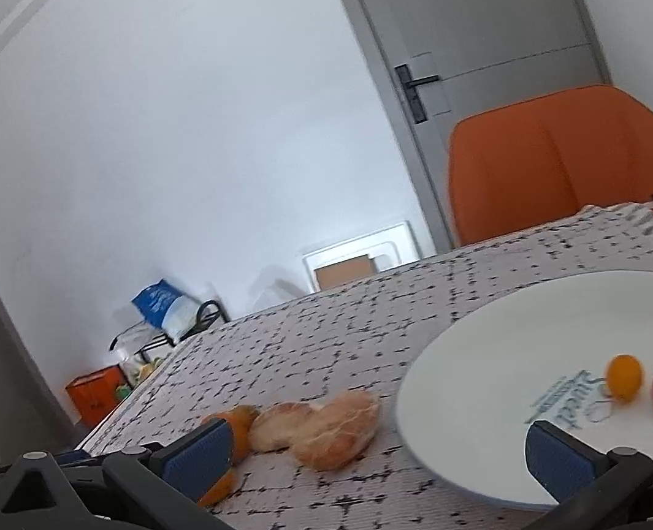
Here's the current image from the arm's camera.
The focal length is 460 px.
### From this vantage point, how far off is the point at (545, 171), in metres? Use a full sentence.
The point at (545, 171) lies at roughly 0.75 m from the camera.

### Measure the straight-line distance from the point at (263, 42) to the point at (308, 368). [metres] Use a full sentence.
The vector from the point at (263, 42) to the point at (308, 368) has a length of 1.65 m.

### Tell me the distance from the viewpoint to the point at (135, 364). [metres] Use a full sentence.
The point at (135, 364) is at a depth of 2.16 m.

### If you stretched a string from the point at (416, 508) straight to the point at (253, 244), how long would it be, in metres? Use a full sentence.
The segment joining the point at (416, 508) and the point at (253, 244) has a length of 1.83 m.

